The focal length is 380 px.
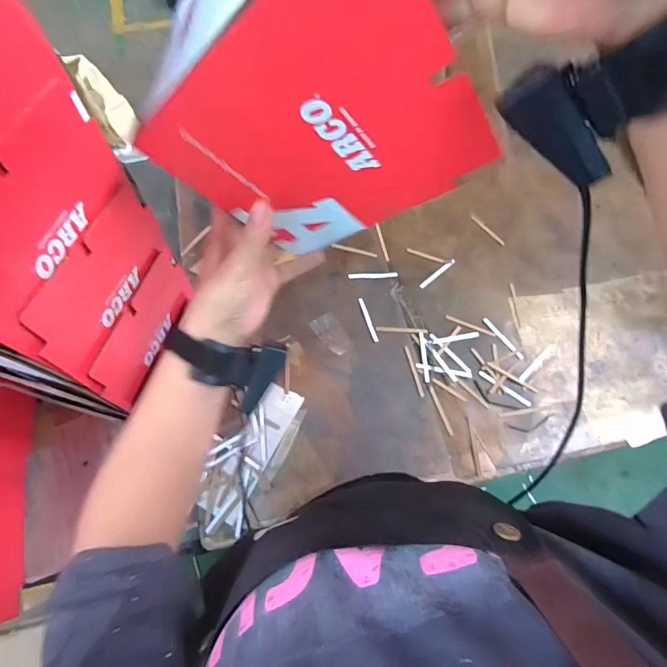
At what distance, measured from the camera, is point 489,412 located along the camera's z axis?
64.5cm

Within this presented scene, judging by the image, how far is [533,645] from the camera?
0.602 feet

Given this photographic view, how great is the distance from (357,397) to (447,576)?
0.446 m

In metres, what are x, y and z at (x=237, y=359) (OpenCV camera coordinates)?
(-0.085, 0.023, 0.341)

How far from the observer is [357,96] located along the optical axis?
0.763 feet

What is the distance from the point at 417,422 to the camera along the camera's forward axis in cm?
64.4

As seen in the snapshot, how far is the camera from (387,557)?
0.766 feet

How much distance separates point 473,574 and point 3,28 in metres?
0.408

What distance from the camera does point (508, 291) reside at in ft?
2.443

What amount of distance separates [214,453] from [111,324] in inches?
12.17

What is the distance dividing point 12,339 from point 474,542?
35.0cm

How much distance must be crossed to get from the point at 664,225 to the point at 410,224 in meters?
0.595

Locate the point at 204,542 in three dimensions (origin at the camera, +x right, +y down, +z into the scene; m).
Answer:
(-0.193, 0.313, 0.576)

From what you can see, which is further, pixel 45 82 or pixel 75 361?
pixel 75 361

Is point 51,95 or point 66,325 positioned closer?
point 51,95

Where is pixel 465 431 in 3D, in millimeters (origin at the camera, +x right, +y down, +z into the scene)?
(218, 162, 634)

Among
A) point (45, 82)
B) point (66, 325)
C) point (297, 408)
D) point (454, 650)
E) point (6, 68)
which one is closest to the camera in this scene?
point (454, 650)

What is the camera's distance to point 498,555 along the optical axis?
0.739ft

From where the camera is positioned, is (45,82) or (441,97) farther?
(45,82)

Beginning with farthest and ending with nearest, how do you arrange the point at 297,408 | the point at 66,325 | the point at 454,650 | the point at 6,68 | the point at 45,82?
1. the point at 297,408
2. the point at 66,325
3. the point at 45,82
4. the point at 6,68
5. the point at 454,650

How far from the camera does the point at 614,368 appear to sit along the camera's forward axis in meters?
0.662

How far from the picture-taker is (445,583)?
21.6 centimetres

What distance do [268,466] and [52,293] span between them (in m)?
0.407
